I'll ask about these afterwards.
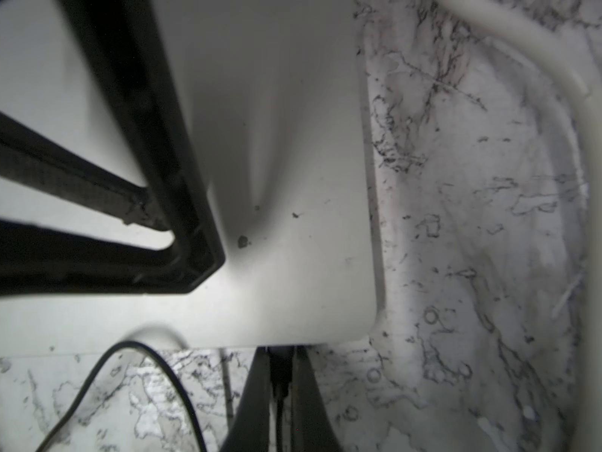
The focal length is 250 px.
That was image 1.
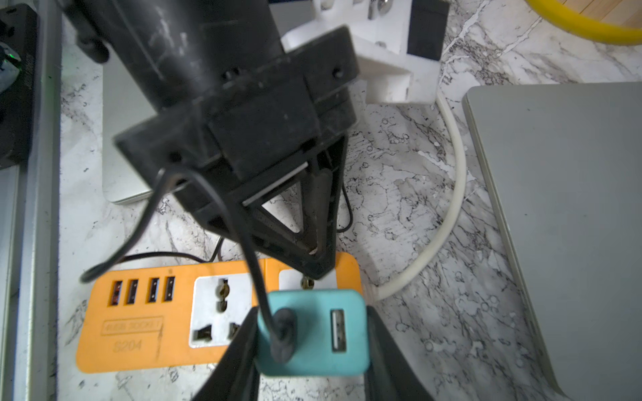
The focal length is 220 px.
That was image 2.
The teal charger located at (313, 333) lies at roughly 0.08 m from the camera.
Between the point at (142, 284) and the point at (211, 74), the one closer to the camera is the point at (211, 74).
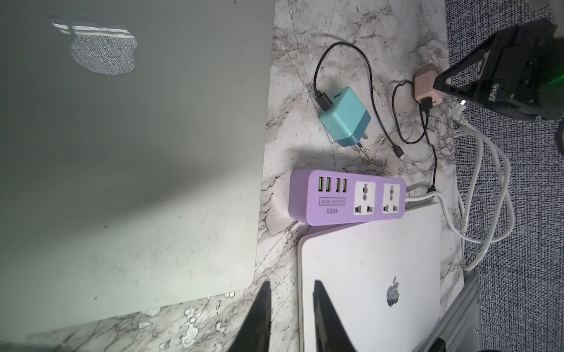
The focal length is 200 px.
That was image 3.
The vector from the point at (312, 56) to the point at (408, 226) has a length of 0.26 m.
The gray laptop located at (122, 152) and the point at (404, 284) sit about 0.36 m from each other.
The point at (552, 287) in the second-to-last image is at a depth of 0.15 m.
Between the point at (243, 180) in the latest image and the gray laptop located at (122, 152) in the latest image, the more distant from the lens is the point at (243, 180) in the latest image.
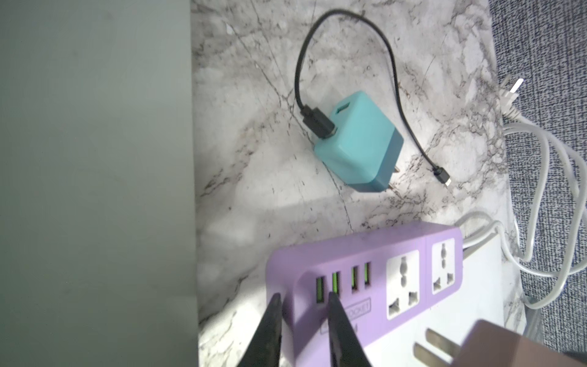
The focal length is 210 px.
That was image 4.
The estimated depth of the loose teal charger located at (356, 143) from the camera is 0.10 m.
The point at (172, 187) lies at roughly 0.07 m from the camera.
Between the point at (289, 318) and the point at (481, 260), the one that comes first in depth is the point at (289, 318).
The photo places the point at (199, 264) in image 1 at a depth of 0.06 m.
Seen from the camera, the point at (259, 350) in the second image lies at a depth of 0.08 m.
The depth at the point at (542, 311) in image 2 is 0.15 m.
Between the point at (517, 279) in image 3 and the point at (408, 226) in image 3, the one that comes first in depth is the point at (408, 226) in image 3.
